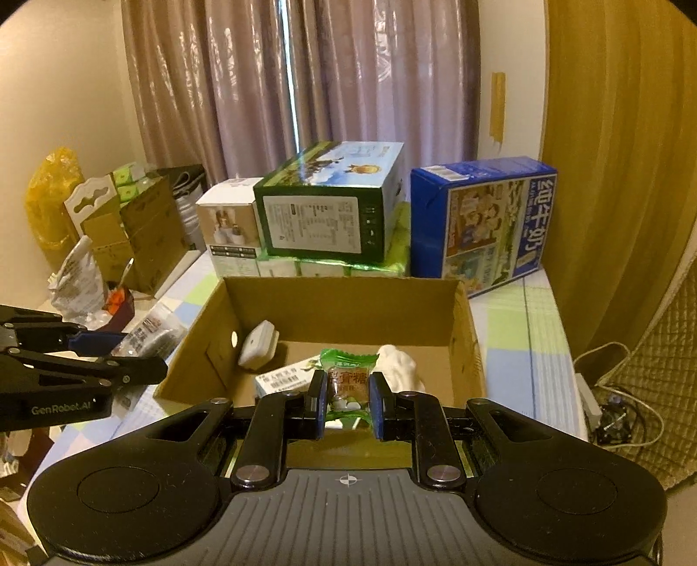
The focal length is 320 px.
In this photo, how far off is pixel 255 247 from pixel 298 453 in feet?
1.295

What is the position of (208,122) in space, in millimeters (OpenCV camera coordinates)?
(-708, -900, 1359)

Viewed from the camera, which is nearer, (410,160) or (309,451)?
(309,451)

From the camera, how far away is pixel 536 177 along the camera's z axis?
1.523ft

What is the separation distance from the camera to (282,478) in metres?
0.056

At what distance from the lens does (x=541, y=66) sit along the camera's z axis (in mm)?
420

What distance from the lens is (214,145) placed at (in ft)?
4.728

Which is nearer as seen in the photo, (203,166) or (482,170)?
(482,170)

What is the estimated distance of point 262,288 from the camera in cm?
45.1

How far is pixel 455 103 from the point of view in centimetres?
113.9

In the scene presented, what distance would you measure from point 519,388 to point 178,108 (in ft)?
6.378

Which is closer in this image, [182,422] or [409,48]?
[182,422]

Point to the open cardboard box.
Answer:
[463,331]

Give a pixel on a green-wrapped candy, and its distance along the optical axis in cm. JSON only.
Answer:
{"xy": [347, 383], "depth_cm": 14.0}

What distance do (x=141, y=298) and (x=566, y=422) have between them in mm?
1368

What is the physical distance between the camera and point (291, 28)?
1.017 m

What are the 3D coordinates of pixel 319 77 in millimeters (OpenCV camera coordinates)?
(-127, -971, 1172)

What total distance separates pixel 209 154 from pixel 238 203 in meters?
1.224

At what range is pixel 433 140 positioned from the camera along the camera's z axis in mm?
1314
